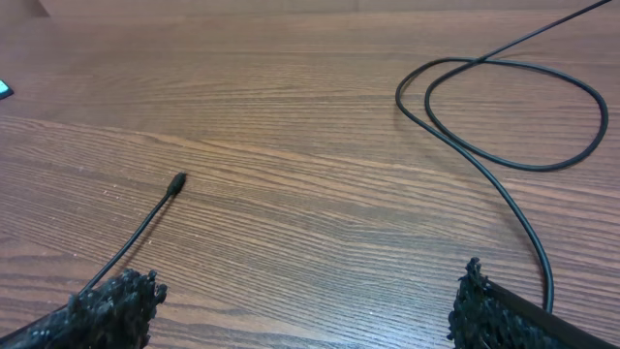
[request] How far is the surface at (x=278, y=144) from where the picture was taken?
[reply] Roughly 0.34 meters from the viewpoint.
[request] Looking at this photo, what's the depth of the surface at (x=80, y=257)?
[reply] Looks like 0.28 meters.
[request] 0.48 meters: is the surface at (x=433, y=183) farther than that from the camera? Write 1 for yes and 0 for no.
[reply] 0
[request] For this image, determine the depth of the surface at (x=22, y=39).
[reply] 0.72 meters from the camera.
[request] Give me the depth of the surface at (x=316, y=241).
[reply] Somewhere near 0.26 meters.
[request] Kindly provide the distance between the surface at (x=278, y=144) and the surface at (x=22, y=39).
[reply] My estimate is 0.77 meters.
